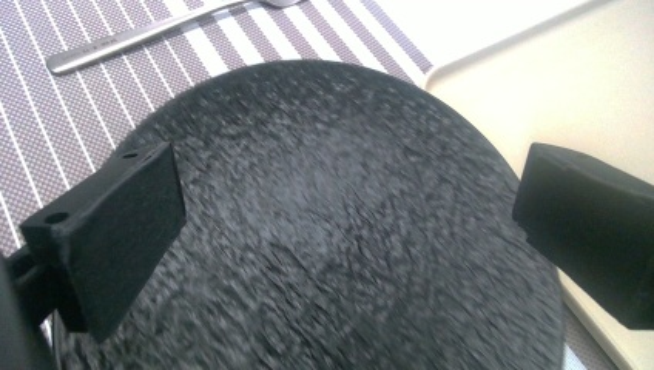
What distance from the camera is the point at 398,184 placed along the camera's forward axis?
0.173 m

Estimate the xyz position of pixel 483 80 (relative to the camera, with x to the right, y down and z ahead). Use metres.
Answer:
(0.108, -0.070, 0.226)

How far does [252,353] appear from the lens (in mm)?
132

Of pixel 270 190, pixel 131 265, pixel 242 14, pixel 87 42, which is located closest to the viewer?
pixel 131 265

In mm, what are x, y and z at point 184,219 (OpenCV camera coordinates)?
(-37, 9, 87)

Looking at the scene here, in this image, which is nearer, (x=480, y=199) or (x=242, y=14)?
(x=480, y=199)

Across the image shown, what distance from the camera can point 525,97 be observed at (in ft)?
0.742

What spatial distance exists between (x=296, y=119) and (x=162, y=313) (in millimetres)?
108

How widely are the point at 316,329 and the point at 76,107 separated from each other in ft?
0.542

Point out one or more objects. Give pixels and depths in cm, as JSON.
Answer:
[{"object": "plate", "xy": [340, 232], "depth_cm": 16.0}]

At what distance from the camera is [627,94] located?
0.777ft

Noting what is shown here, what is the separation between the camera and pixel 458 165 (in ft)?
0.578

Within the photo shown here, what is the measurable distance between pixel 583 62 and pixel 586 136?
0.065 metres

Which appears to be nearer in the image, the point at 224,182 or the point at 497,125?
the point at 224,182

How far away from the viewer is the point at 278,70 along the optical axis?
0.175 meters

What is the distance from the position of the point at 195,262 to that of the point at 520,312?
14.4 cm

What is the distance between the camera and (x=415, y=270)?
0.514 feet

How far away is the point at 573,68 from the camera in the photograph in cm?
24.2
